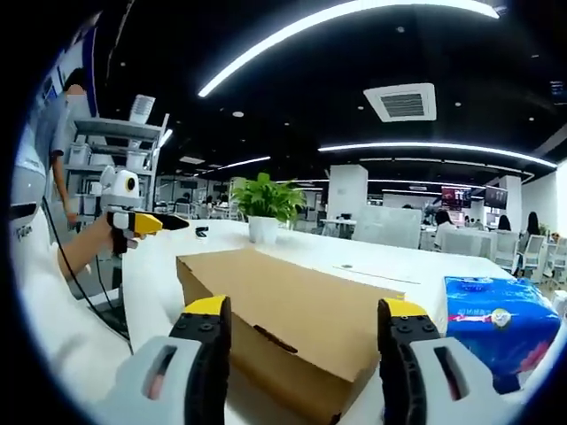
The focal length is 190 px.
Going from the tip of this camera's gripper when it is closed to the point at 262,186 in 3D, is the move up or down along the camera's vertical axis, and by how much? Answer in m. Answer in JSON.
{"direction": "up", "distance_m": 0.190}

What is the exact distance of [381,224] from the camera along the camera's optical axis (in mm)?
1162

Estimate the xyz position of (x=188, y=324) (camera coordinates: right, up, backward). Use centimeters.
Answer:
(-5.3, -5.2, -6.7)

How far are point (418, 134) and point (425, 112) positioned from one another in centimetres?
99.5

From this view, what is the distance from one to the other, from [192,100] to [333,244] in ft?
10.78

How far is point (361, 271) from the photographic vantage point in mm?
550

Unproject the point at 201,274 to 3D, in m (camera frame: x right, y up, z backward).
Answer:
(-0.119, -0.072, -0.198)

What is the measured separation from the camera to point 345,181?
18.002 ft

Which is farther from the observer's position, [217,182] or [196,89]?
[217,182]

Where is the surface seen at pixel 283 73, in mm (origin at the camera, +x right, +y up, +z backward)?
(-209, 1873, -1934)

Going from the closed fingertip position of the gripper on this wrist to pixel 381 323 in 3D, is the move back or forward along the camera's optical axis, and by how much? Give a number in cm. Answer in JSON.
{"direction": "back", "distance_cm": 4.2}

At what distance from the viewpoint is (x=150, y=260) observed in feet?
1.34

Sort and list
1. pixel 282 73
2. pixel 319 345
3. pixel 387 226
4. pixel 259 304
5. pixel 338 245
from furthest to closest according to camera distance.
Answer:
pixel 282 73
pixel 387 226
pixel 338 245
pixel 259 304
pixel 319 345

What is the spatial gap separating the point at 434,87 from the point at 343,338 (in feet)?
8.66

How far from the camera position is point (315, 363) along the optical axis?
81 millimetres

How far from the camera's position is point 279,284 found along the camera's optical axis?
0.20m

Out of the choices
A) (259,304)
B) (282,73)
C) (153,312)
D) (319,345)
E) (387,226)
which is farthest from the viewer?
(282,73)

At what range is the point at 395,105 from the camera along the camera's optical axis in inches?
79.85

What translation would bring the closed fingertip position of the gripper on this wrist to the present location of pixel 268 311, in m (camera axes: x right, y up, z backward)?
(-0.036, -0.024, -0.011)

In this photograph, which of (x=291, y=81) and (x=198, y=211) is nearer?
(x=291, y=81)

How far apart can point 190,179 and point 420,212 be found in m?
6.14

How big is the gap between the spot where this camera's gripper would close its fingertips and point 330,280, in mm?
107

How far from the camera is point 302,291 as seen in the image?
0.610ft

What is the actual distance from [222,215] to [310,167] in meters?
2.91

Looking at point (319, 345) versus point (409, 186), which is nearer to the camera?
point (319, 345)

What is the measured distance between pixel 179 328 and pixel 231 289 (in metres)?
0.12

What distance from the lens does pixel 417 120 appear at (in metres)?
2.40
